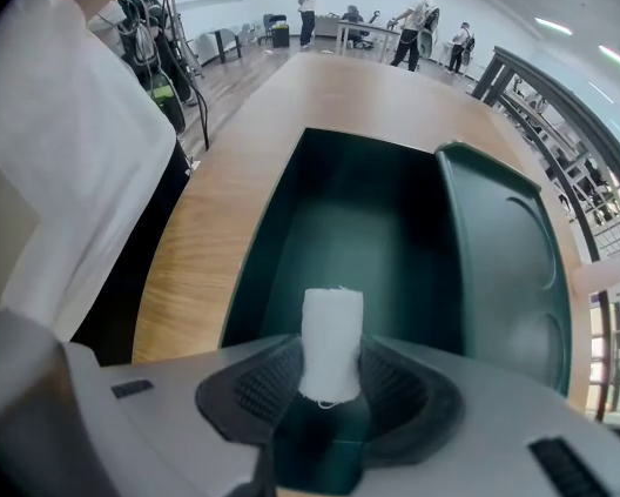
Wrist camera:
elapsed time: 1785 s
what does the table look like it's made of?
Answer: it looks like light brown wood.
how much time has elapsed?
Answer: 1785 s
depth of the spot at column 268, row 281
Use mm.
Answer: ~130 mm.
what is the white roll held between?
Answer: it's held between the two dark pads of the gripper.
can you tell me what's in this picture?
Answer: a gripper is holding a small white roll over an open dark green box on a wooden table, with a few people in the room behind.
